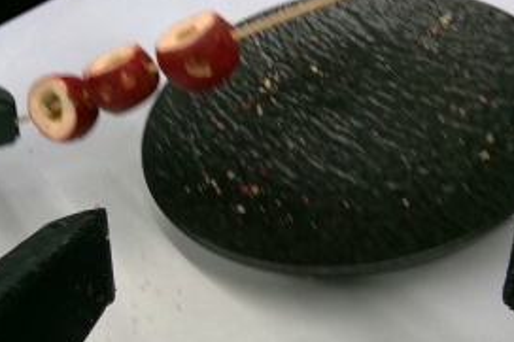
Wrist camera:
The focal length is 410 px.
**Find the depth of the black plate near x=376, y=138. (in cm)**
20.3

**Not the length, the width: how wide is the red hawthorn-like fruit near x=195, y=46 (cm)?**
3.0

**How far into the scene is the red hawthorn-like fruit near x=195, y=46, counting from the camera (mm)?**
148

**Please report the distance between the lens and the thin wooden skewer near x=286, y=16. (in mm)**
266

